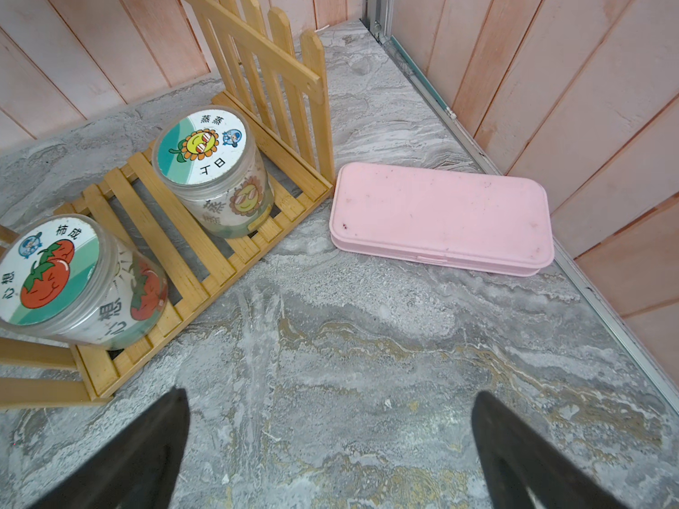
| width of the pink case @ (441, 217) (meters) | 0.09 |
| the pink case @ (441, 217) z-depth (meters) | 0.29 |
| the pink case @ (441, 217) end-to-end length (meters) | 0.20 |
